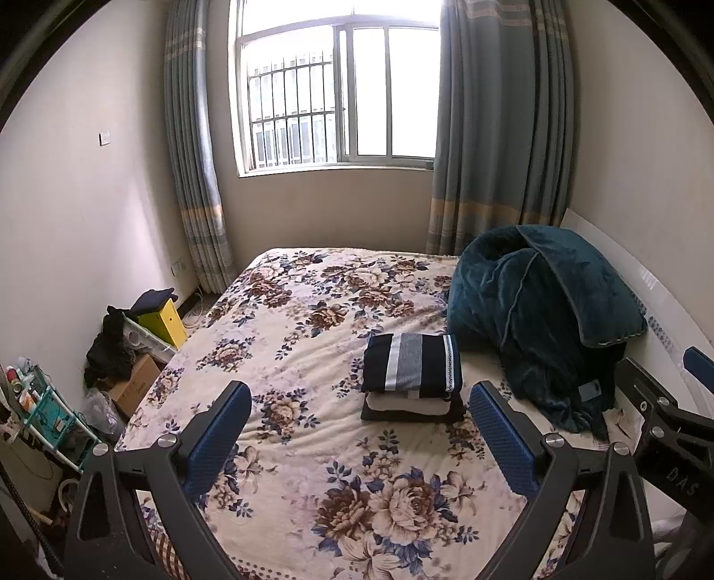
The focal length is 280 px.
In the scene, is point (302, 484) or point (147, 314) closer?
point (302, 484)

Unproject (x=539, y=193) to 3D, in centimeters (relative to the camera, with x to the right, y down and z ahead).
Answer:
(113.8, -66.3, 139.5)

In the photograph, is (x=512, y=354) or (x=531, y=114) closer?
(x=512, y=354)

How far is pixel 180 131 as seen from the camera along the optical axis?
52.27 inches

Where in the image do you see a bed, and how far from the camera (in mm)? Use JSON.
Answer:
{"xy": [286, 339], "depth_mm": 1043}

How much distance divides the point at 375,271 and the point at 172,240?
5.162ft

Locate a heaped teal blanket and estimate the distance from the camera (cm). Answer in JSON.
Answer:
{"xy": [536, 312], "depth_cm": 86.5}

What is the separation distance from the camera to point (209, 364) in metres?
0.913

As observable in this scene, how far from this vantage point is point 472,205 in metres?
1.545

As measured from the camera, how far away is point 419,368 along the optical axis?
0.753 metres

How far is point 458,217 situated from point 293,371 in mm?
1312

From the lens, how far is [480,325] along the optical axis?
0.926 meters

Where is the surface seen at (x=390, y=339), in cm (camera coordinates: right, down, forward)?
(8.8, 13.6, 86.5)

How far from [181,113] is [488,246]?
211.7 cm

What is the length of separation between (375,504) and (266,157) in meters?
2.190

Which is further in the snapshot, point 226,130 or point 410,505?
point 226,130

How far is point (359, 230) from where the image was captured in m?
1.846

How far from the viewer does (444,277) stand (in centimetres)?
140.7

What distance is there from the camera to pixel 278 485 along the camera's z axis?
570mm

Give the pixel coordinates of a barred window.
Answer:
[339,97]
